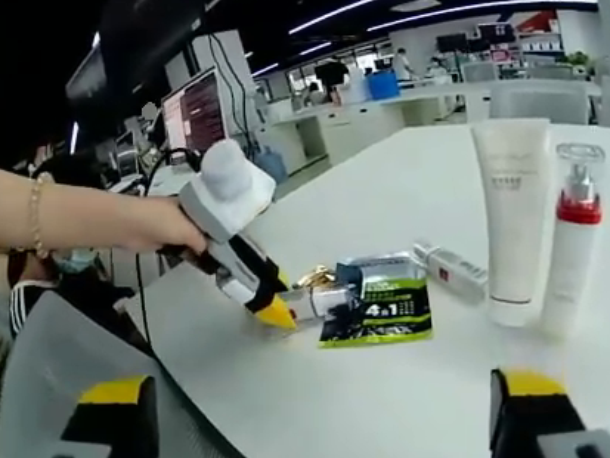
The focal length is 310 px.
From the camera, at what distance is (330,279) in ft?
1.325

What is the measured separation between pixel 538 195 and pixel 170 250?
32.3 centimetres

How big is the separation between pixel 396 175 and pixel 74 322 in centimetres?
68.3

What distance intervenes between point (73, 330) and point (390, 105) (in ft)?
9.504

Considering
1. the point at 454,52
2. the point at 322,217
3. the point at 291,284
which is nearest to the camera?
the point at 291,284

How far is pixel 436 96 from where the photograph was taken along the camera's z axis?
2.264 metres

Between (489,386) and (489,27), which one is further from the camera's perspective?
(489,27)

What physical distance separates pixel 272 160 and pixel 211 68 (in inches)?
120.96

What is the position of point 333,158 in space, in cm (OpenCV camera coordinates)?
(29.6, -75.6, 327.3)

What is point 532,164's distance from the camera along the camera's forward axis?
6.78 inches

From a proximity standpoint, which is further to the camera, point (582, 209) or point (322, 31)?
point (322, 31)

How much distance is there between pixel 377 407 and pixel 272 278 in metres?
0.188

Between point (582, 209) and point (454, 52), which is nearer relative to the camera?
point (582, 209)

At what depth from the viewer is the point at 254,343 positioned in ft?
1.105

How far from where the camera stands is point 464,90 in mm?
2065

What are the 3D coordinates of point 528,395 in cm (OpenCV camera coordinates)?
(6.7, 5.0, 6.6)

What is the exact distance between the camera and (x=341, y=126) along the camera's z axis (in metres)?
2.975

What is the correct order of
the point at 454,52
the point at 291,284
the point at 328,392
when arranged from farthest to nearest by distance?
1. the point at 454,52
2. the point at 291,284
3. the point at 328,392

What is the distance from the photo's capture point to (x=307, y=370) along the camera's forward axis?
0.279 metres

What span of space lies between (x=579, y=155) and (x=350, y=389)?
26.1cm

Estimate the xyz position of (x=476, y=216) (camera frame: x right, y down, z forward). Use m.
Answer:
(0.265, -0.021, 0.430)

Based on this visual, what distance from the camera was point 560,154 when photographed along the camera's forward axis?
0.514ft

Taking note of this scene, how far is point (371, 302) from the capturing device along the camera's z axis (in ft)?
1.098
